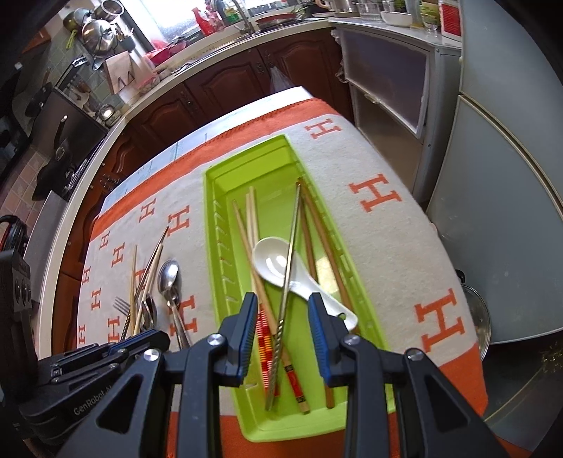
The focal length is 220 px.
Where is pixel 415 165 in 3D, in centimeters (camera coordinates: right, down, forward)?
(48.0, -27.9, 63.3)

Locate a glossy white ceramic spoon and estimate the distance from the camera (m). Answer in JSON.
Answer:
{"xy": [278, 264], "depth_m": 0.210}

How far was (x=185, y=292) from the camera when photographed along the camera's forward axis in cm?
24.2

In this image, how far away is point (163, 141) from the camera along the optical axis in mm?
920

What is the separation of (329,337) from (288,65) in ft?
3.552

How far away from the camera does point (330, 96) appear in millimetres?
908

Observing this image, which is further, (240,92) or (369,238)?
(240,92)

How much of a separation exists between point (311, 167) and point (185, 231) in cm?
19.7

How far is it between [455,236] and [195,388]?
76.2 centimetres

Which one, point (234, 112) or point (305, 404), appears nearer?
point (305, 404)

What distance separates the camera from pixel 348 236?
0.210 metres

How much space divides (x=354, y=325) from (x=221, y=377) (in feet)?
0.420

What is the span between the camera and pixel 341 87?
0.871 meters

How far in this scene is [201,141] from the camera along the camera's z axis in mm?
412

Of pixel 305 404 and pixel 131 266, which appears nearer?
pixel 305 404

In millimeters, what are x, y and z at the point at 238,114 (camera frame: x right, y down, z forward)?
(-99, -292, 419)

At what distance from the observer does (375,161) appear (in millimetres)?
243

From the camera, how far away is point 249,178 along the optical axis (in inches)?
11.19
